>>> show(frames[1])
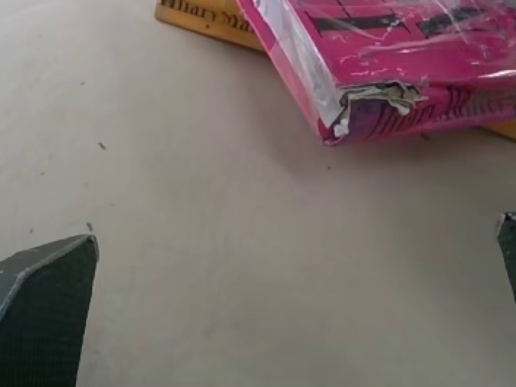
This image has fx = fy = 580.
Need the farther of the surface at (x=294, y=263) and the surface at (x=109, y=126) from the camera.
surface at (x=109, y=126)

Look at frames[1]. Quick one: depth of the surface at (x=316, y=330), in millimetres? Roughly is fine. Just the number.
160

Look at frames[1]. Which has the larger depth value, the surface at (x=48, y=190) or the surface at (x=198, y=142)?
surface at (x=198, y=142)

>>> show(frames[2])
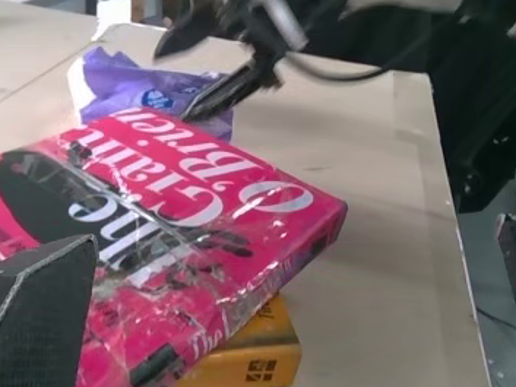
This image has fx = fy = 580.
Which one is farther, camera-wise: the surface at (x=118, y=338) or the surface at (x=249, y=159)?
surface at (x=249, y=159)

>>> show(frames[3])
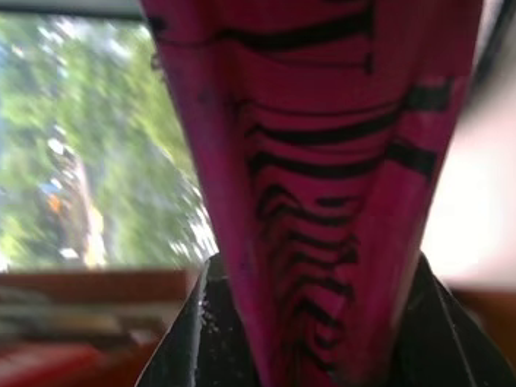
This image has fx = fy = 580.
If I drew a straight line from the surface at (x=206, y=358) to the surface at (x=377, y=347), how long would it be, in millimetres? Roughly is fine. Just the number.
18

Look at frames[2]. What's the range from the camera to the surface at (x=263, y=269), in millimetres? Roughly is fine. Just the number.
248

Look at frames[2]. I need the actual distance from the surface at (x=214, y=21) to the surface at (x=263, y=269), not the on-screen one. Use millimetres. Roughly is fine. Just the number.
208

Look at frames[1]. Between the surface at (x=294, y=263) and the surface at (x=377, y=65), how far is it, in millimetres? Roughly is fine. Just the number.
68

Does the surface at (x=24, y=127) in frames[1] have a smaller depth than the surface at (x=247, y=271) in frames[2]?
yes

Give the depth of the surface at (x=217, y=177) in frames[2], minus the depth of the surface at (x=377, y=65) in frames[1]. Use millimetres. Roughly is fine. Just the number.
122

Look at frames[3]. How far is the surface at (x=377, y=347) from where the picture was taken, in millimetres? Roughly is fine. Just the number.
62

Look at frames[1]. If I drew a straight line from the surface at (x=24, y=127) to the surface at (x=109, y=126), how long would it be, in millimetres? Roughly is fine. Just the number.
28

